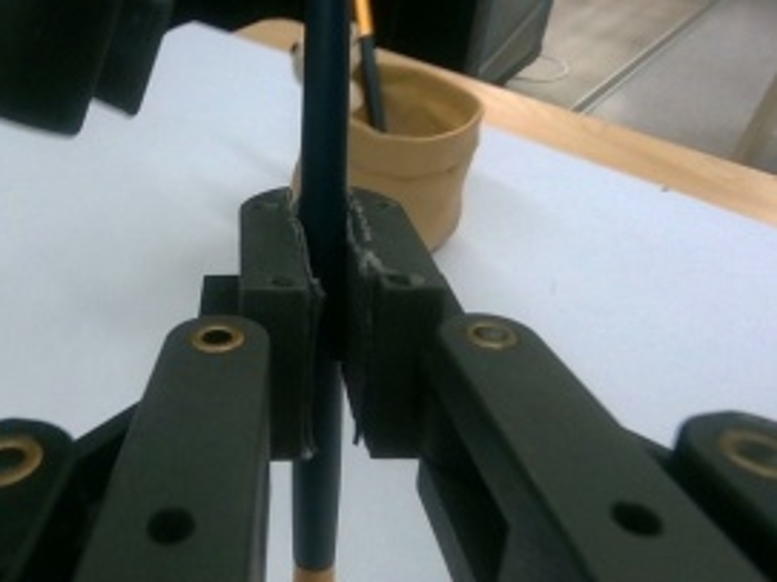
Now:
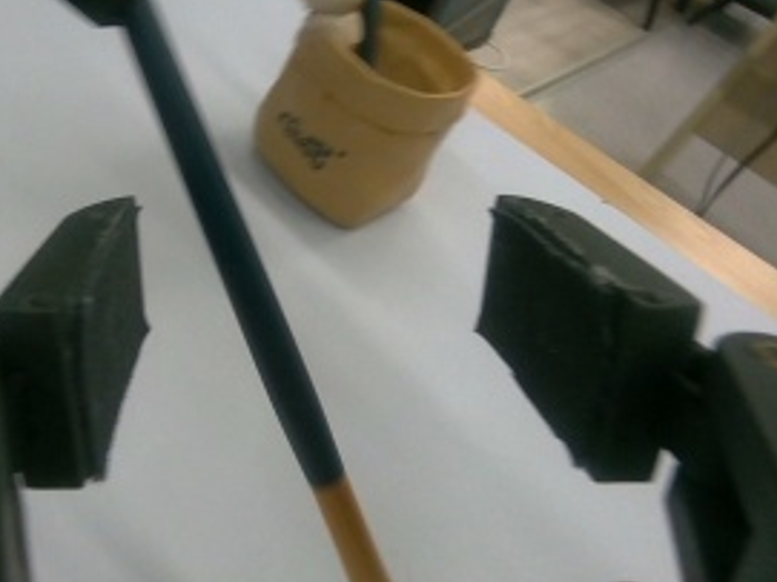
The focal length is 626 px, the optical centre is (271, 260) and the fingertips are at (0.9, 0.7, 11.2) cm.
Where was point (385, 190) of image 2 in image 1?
[427, 231]
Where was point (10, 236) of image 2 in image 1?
[107, 337]
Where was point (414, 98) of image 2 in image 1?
[421, 144]
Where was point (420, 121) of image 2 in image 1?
[435, 162]
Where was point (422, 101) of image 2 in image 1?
[430, 144]
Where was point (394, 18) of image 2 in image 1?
[394, 75]
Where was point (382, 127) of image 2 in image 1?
[399, 177]
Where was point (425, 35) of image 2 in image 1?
[427, 82]
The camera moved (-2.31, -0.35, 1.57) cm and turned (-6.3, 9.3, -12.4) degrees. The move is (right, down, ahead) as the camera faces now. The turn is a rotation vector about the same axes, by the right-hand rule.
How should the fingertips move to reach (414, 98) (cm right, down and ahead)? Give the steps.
Match in image 1: (421, 144)
Lens distortion: small
Without the rotation = (421, 144) rotated by (6.3, -9.3, 12.4) degrees = (348, 100)
Parallax in x = 348 − 414 = -66 px
Pixels from centre = 348 − 271 = 77 px
Depth = (focal length × move right − pixels from centre × move ahead) / parallax = (626 × (-2.31) − 77 × 1.57) / (-66) = (-1446.06 − 120.89) / (-66) = -1566.95 / (-66) = 23.7 cm
Right of the camera = (x − centre x) × depth / focal length = (414 − 271) × 23.7 / 626 = 5.4 cm
Down from the camera = (y − centre y) × depth / focal length = (98 − 260) × 23.7 / 626 = -6.1 cm
Offset = (right, down, depth) − fingertips = (5.4, -6.1, 23.7) − (0.9, 0.7, 11.2) = (4.5, -6.8, 12.5) cm
Would the fingertips close on that exact spot? no
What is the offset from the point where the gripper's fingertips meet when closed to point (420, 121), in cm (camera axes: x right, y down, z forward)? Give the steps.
Match in image 1: (435, 162)
Lens distortion: small
Without the rotation = (435, 162) rotated by (6.3, -9.3, 12.4) degrees = (357, 121)
Parallax in x = 357 − 420 = -63 px
Pixels from centre = 357 − 271 = 86 px
Depth = (focal length × move right − pixels from centre × move ahead) / parallax = (626 × (-2.31) − 86 × 1.57) / (-63) = (-1446.06 − 135.02) / (-63) = -1581.08 / (-63) = 25.1 cm
Right of the camera = (x − centre x) × depth / focal length = (420 − 271) × 25.1 / 626 = 6.0 cm
Down from the camera = (y − centre y) × depth / focal length = (121 − 260) × 25.1 / 626 = -5.6 cm
Offset = (right, down, depth) − fingertips = (6.0, -5.6, 25.1) − (0.9, 0.7, 11.2) = (5.1, -6.3, 13.9) cm
Would the fingertips close on that exact spot? no
